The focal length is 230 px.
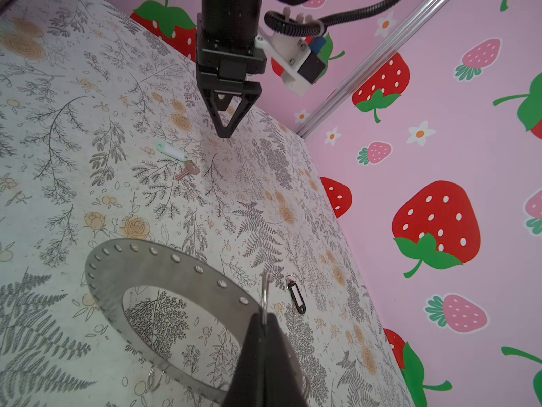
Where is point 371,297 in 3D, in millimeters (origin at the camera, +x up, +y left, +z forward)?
(-224, -254, 592)

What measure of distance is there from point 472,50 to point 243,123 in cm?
58.4

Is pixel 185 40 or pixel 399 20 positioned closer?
pixel 185 40

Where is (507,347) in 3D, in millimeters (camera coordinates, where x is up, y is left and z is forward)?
(-238, -419, 421)

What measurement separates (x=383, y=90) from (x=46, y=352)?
0.856 meters

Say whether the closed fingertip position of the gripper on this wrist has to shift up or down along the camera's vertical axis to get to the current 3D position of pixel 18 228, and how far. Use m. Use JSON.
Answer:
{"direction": "up", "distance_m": 0.029}

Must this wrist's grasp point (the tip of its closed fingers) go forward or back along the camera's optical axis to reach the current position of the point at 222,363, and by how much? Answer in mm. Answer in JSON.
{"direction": "forward", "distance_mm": 148}

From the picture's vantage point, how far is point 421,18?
648mm

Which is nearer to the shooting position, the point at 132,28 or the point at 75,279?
the point at 75,279

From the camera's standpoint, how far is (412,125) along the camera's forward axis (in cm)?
62.2

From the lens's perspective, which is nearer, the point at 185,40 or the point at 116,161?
the point at 116,161

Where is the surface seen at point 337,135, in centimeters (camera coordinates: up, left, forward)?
(21.8, -22.8, 78.5)

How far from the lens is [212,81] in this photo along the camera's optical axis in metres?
0.218

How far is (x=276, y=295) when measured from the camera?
34.7cm

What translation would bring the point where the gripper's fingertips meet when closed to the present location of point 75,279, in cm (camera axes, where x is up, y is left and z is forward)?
(-1.3, 16.5, 9.7)

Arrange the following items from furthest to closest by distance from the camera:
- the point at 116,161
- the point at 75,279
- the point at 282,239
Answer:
the point at 282,239
the point at 116,161
the point at 75,279

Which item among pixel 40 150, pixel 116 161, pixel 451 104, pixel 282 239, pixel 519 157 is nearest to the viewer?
pixel 40 150

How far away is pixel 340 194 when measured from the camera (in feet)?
2.377

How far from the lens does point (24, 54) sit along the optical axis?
0.261 m

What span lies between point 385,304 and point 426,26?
28.53 inches

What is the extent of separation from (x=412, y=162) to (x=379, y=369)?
0.454 m

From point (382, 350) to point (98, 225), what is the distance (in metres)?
0.539

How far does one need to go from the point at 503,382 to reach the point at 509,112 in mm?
488

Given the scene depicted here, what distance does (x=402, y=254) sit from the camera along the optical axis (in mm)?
569

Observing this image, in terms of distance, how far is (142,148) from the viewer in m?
0.311

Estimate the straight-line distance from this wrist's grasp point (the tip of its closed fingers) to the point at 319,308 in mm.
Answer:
345

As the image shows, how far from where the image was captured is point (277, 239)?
1.384 ft
